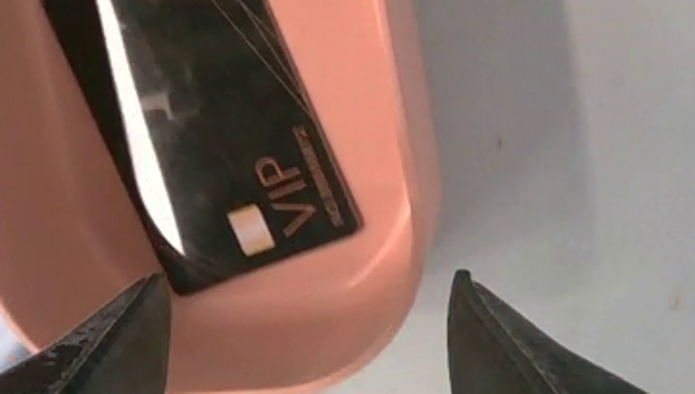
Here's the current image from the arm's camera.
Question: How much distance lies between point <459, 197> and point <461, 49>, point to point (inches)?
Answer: 1.4 inches

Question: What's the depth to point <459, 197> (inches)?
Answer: 7.9 inches

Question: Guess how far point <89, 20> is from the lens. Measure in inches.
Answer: 8.0 inches

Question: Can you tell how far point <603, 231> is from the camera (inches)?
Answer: 7.7 inches

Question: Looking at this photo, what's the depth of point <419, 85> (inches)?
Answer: 7.3 inches

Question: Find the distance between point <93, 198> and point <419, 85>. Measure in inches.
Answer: 3.4 inches

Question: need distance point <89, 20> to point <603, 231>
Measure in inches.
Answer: 5.3 inches

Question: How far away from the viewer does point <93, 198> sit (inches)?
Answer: 8.2 inches

